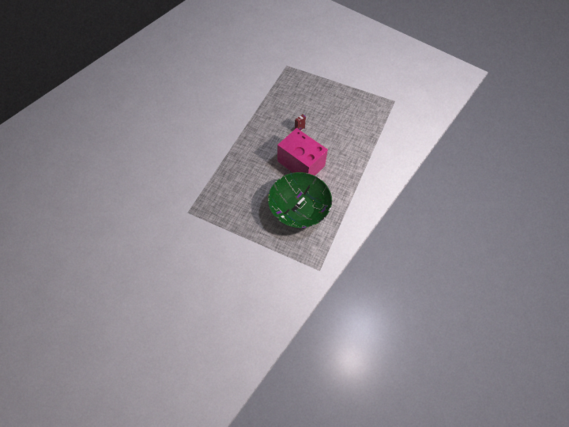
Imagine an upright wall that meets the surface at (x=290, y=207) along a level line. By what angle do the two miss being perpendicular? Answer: 0 deg.
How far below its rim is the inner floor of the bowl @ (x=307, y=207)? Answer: 4 cm.
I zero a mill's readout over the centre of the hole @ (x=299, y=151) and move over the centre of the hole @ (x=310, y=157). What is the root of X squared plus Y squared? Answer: 4 cm.
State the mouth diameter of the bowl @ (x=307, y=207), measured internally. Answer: 16 cm.
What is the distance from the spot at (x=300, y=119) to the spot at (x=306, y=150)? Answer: 13 cm.
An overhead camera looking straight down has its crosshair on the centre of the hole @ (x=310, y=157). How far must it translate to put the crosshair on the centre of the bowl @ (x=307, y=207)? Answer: 11 cm.
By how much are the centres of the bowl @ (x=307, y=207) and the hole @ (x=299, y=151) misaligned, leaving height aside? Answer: 13 cm.
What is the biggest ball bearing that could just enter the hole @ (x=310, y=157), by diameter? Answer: 2 cm.
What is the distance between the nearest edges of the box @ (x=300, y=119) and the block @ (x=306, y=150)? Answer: 4 cm.
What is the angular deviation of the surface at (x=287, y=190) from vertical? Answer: 48 deg.
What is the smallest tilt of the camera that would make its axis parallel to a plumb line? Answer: 28 deg.
